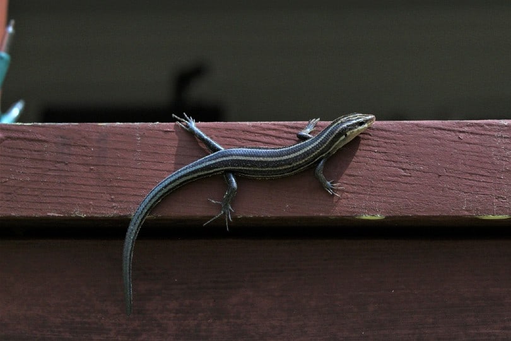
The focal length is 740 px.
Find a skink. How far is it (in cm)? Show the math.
Location: (245, 168)
Opposite edges: (128, 227), (372, 115)
Size in pixels = sqrt((372 - 128)^2 + (227 - 115)^2) = 268 px
Physical size: about 11.0 cm
Depth = focal length * physical size / size in pixels = 740 * 11.0 / 268 = 30.4 cm
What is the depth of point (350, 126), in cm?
31.1
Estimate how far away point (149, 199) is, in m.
0.290
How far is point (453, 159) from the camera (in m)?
0.294
